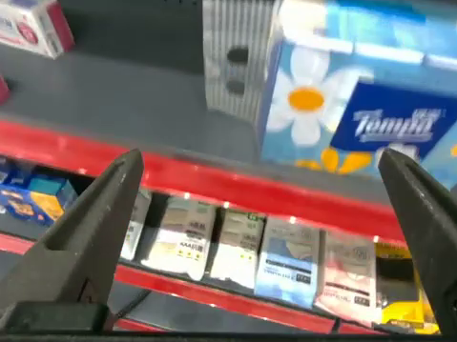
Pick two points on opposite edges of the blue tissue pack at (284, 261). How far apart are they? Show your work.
Physical span ≈ 12.9 cm
Opposite edges: (259, 257), (317, 268)
Apparent span = √((317 − 259)² + (268 − 257)²) = 59 px
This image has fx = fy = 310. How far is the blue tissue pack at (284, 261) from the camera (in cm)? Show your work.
Distance = focal length × physical span ÷ apparent span = 310 × 12.9 ÷ 59 = 67.8 cm
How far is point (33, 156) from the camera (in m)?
0.34
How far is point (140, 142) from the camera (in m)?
0.34
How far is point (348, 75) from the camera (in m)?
0.25
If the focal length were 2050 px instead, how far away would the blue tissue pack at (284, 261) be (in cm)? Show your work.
Distance = focal length × physical span ÷ apparent span = 2050 × 12.9 ÷ 59 = 448.2 cm
